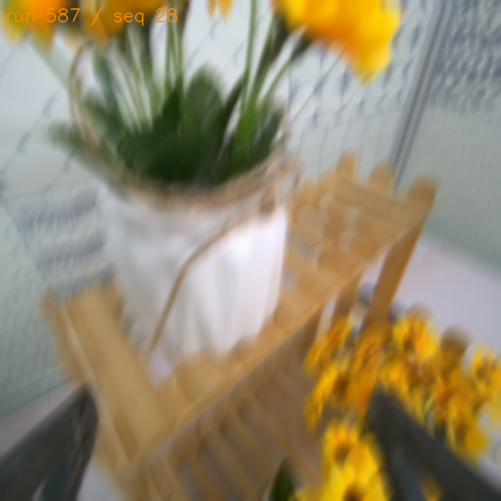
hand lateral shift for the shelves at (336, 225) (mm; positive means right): 82
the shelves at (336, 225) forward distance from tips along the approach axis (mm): 144
